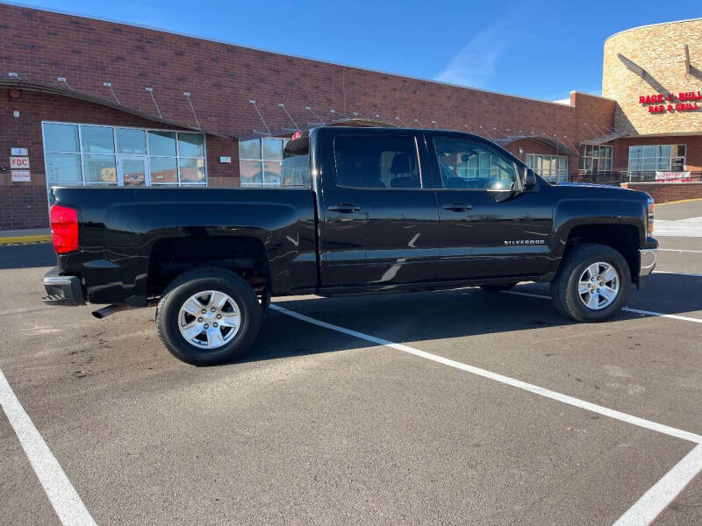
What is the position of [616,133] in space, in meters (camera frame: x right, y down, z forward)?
(19.30, -9.41, 37.59)

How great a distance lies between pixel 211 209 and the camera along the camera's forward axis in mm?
4383

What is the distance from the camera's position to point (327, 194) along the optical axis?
474 cm

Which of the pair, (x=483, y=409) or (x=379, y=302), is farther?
(x=379, y=302)

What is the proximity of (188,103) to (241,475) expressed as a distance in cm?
1906

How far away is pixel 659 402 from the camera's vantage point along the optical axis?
3.62 metres

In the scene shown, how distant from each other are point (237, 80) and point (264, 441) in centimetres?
1988

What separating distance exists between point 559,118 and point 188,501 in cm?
3818

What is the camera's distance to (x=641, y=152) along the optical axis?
39812 millimetres

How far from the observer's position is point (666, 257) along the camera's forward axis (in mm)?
10719

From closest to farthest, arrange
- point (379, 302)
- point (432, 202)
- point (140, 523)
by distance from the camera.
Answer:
point (140, 523) < point (432, 202) < point (379, 302)

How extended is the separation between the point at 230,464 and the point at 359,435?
792mm

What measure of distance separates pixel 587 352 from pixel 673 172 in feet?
131

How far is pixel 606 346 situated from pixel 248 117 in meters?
18.8

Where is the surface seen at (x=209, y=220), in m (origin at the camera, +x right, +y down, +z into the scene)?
(-1.20, -0.36, 4.38)

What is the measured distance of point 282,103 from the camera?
2198cm

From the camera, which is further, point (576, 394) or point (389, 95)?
point (389, 95)

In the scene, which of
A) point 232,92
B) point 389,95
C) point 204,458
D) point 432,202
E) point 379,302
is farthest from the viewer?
point 389,95

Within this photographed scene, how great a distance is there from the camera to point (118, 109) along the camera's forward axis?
692 inches

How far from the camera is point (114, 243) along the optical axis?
13.8 ft

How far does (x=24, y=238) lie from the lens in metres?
15.2

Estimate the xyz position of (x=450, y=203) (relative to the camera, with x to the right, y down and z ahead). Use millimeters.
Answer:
(975, -580, 5062)

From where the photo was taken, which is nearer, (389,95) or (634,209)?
(634,209)
